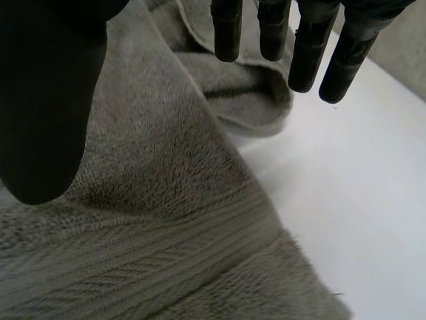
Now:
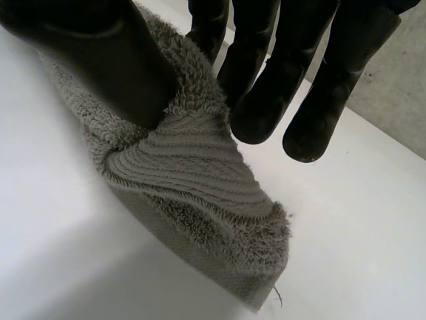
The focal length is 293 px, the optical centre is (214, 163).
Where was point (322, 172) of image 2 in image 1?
[405, 203]
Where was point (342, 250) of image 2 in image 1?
[423, 307]
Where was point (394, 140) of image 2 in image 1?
out of view
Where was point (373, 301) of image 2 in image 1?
out of view
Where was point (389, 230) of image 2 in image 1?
out of view
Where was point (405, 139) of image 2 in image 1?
out of view
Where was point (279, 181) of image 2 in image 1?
[355, 214]
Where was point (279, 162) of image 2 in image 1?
[356, 190]
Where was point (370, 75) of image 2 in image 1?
out of view
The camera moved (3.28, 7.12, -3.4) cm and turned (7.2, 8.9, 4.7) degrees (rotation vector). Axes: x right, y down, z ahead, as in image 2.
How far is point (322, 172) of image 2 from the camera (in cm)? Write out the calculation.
Same point in image 1: (405, 203)
Lens distortion: small
With the camera's turn undone = (405, 203) rotated by (-7.2, -8.9, -4.7) degrees = (353, 223)
Parallax in y = 223 - 172 = 51 px
Pixels from centre = 223 - 163 = 60 px
Depth = (focal length × move down - pixels from centre × move ahead) / parallax = (293 × 7.12 - 60 × (-3.4)) / 51 = (2086.16 - (-204)) / 51 = 2290.16 / 51 = 44.9 cm
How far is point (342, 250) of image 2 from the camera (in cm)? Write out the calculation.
Same point in image 1: (423, 307)
Lens distortion: small
With the camera's turn undone = (423, 307) rotated by (-7.2, -8.9, -4.7) degrees = (383, 323)
Parallax in y = 323 - 250 = 73 px
Pixels from centre = 323 - 163 = 160 px
Depth = (focal length × move down - pixels from centre × move ahead) / parallax = (293 × 7.12 - 160 × (-3.4)) / 73 = (2086.16 - (-544)) / 73 = 2630.16 / 73 = 36.0 cm
